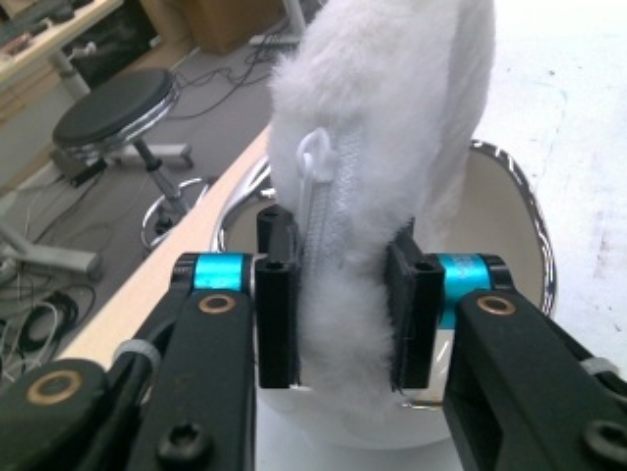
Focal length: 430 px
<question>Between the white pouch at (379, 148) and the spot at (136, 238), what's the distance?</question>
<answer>Close to 1507 mm.</answer>
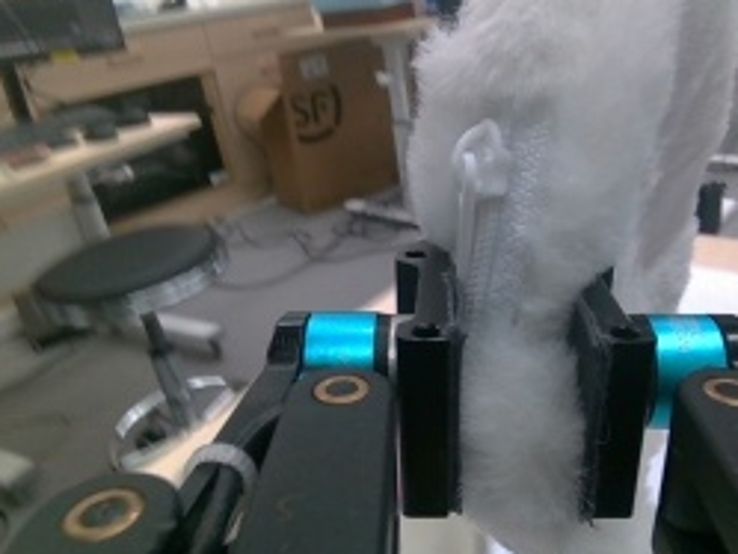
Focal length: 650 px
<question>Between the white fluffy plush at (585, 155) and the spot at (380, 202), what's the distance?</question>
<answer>Close to 2607 mm.</answer>
